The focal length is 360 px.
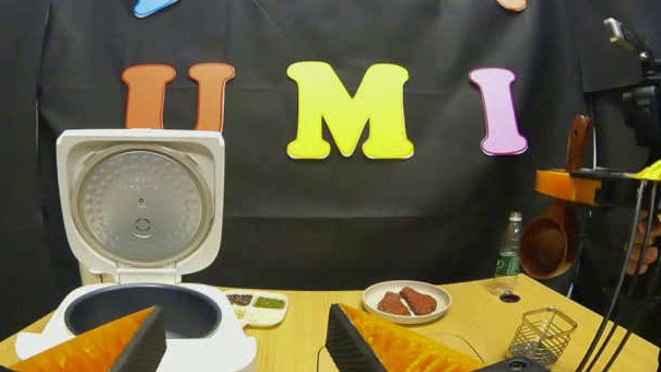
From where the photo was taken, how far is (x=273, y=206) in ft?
2.797

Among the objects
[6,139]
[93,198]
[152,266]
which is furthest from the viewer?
[6,139]

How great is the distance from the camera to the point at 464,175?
2.929 feet

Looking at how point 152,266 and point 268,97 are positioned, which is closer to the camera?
point 152,266

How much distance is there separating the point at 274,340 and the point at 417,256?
19.45 inches

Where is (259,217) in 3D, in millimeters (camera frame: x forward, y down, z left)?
(846, 89, 173)

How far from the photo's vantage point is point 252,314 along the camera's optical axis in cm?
64.1

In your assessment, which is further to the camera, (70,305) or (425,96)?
(425,96)

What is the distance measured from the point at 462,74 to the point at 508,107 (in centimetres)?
16.9

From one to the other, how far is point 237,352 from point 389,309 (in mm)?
471

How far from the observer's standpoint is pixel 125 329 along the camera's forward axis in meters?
0.108

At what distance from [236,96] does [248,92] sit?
33 millimetres

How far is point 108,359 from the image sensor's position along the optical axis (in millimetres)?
84

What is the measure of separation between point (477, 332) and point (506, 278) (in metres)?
0.198

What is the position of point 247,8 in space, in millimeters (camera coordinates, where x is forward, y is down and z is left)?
(806, -542, 203)

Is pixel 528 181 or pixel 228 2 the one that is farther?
pixel 528 181

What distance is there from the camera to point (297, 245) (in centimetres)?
86.7

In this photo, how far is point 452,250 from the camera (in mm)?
923

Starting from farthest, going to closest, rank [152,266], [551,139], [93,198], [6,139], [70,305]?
1. [551,139]
2. [6,139]
3. [152,266]
4. [93,198]
5. [70,305]

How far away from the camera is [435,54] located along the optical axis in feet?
2.883

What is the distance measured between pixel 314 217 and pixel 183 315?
0.488m

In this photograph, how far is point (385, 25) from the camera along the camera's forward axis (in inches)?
33.71

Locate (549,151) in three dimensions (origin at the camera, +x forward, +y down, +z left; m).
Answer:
(0.874, -0.096, -0.651)
